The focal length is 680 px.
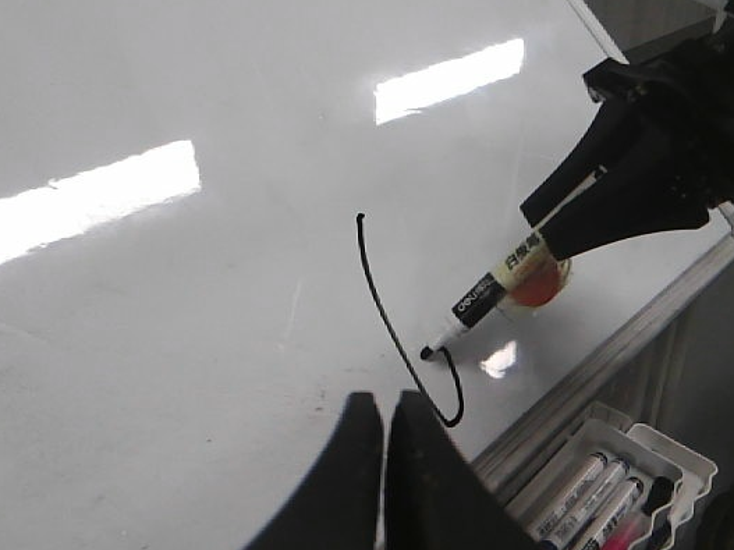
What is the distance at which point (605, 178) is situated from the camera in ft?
1.051

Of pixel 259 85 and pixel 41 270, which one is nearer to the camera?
pixel 41 270

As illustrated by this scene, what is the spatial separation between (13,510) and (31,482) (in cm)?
1.0

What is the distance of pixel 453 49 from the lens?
0.476 meters

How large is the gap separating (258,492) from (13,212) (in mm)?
151

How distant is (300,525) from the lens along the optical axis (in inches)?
2.94

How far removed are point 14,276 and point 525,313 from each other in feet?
0.896

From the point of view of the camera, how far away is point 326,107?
15.43 inches

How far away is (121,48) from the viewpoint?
13.29 inches

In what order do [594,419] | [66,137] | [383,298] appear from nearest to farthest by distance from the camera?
[66,137] < [383,298] < [594,419]

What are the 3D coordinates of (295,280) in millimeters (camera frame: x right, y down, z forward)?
(-35, 3, 338)

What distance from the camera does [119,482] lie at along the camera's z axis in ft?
0.874

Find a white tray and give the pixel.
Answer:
(677, 462)

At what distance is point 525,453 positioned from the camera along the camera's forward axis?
1.197ft

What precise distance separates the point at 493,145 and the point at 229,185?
199 mm

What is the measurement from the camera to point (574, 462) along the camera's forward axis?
0.556 metres

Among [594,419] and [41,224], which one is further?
[594,419]

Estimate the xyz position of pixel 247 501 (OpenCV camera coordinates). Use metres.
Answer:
(-0.049, 0.092, 0.287)
